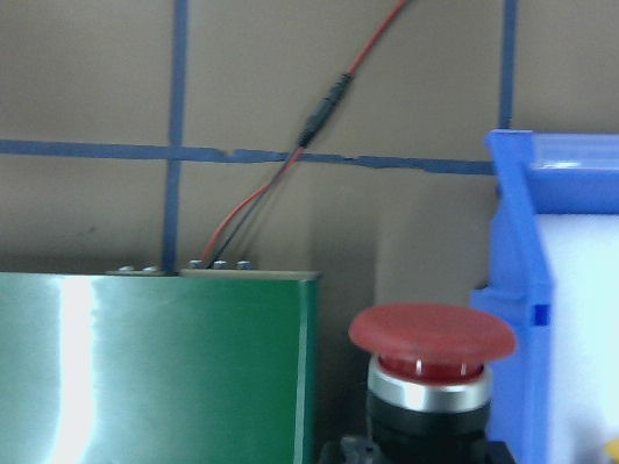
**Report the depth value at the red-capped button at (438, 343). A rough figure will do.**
Roughly 5 in

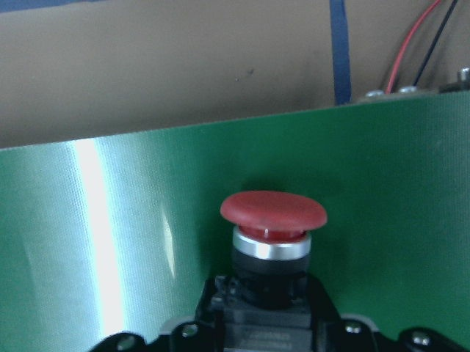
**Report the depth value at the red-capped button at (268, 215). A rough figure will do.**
Roughly 5 in

